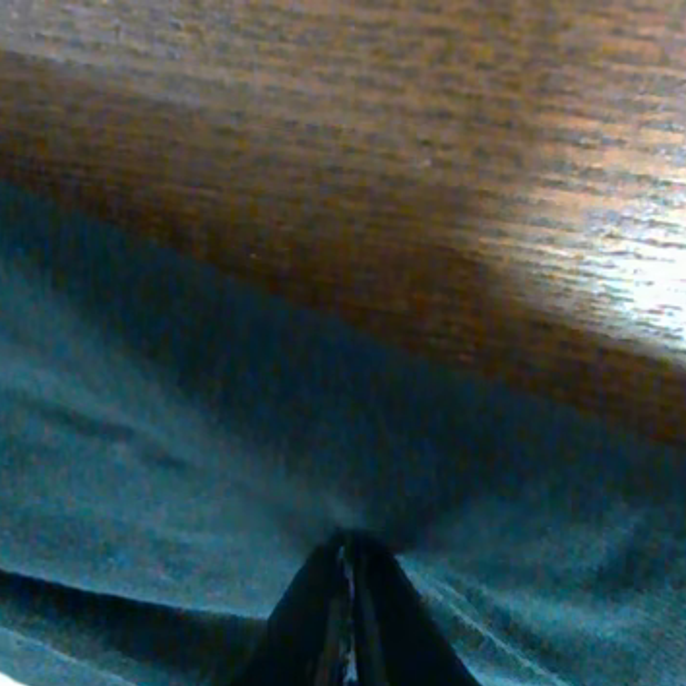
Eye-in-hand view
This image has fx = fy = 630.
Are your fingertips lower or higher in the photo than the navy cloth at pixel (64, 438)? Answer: Lower
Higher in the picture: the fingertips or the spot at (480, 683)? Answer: The fingertips
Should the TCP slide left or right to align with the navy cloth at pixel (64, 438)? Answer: Left
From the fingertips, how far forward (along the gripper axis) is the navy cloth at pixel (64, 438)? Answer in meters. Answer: Roughly 0.012 m
